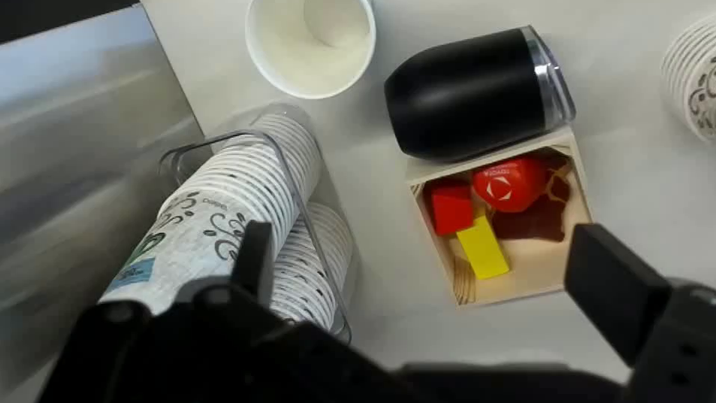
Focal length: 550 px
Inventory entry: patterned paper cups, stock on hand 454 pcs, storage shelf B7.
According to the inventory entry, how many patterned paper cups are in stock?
There are 454 pcs in stock.
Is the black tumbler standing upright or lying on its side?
It is lying on its side.
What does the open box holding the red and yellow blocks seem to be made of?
It seems to be made of pale wood.
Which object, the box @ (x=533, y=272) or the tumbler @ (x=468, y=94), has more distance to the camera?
The box
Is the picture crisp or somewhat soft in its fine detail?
The picture is somewhat soft, with fine detail slightly blurred.
